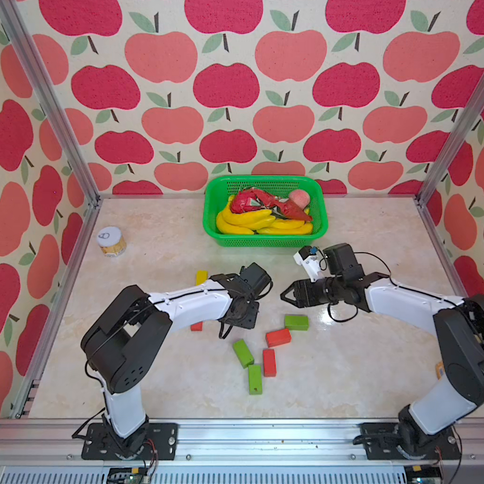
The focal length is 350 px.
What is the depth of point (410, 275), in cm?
103.3
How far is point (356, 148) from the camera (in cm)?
113.4
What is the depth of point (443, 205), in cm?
116.8
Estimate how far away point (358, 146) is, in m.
1.127
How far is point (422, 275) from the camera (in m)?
1.035
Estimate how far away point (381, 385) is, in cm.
83.8
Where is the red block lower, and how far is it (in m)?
(269, 355), 0.863 m
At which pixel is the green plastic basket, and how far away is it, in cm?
(217, 189), 115.3 cm
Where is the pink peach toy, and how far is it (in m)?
(302, 197), 1.135 m
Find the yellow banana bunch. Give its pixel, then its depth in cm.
(265, 222), 104.9 cm
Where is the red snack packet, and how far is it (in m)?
(246, 200), 1.104 m
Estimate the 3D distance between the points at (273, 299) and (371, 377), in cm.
31.2
